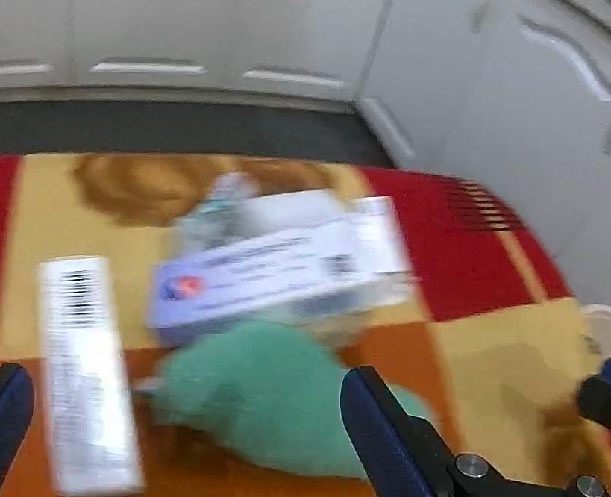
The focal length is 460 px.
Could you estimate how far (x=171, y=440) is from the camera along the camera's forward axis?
190mm

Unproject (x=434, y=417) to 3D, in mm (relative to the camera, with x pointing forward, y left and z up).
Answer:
(242, -77, -93)

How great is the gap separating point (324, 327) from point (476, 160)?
0.93 metres

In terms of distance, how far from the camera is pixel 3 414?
7.7 centimetres

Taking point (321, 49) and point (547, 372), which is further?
point (321, 49)

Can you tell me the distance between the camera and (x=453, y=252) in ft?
1.14

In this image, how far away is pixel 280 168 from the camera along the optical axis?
0.35 m

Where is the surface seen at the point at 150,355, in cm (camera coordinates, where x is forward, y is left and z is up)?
(21.6, 7.6, -5.4)

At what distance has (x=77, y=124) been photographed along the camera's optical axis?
44.47 inches

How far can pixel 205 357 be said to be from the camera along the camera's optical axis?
0.17 metres

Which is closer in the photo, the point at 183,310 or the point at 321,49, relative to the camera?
the point at 183,310

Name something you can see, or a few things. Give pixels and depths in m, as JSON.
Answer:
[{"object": "soft crumpled green cloth", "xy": [259, 404], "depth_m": 0.174}, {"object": "flat pale-blue printed carton", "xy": [266, 275], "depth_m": 0.219}, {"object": "long white cardboard box", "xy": [87, 379], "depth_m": 0.149}]

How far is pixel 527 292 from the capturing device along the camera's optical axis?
34.5 centimetres

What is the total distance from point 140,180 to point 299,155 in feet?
3.37

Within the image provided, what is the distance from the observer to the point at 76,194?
274 mm

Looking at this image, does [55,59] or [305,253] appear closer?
[305,253]

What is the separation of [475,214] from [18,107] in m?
1.28

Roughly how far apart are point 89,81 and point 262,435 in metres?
1.30
